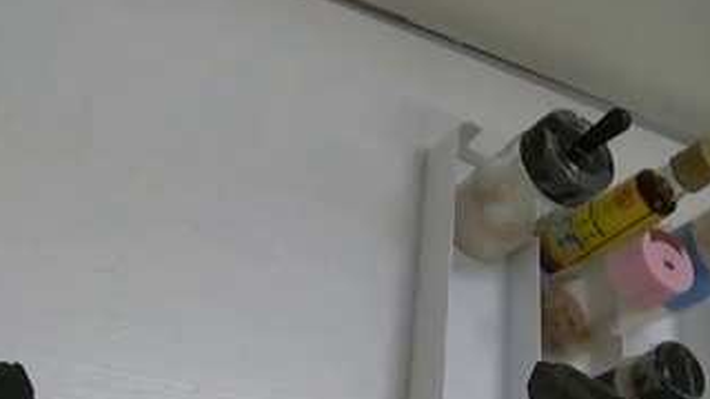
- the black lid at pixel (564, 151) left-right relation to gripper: Right
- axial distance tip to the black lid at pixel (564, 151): 32.7 centimeters
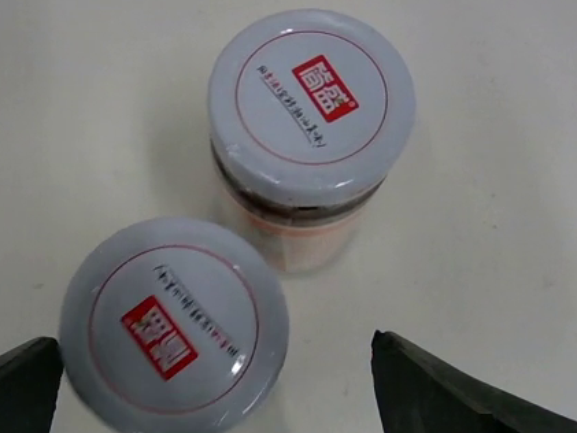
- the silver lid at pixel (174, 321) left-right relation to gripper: Left
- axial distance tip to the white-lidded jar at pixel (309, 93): 6.1 centimeters
